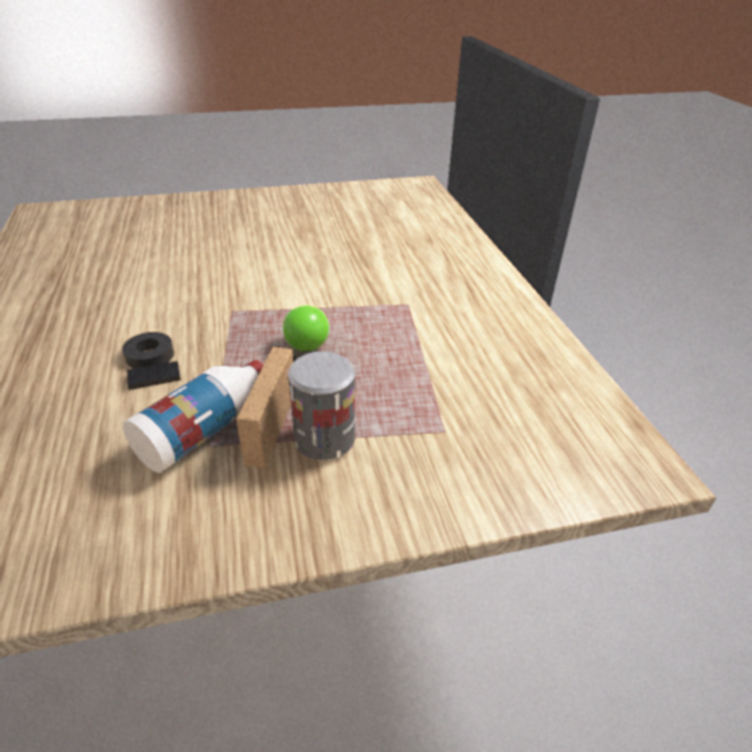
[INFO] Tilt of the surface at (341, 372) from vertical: 89°
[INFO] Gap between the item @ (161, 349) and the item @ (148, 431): 11.5 cm
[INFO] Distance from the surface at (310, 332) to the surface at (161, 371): 20.9 cm
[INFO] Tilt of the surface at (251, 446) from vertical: 0°
